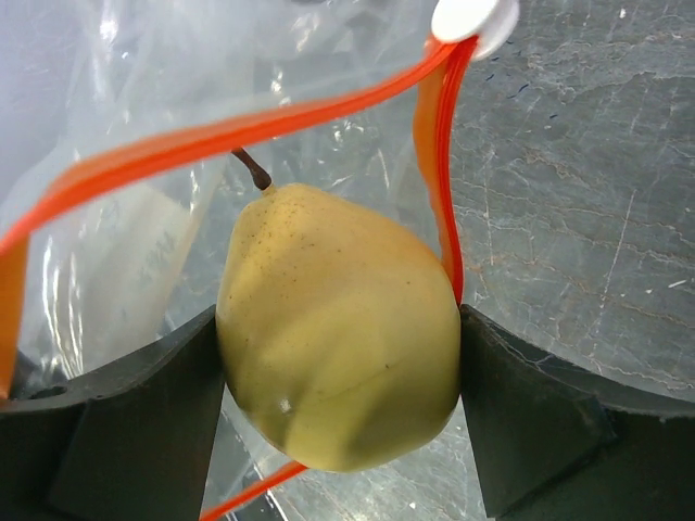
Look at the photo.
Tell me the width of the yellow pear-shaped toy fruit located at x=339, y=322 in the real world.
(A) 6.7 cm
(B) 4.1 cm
A

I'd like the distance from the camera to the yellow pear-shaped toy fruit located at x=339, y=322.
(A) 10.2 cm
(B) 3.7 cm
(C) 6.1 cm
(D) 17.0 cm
A

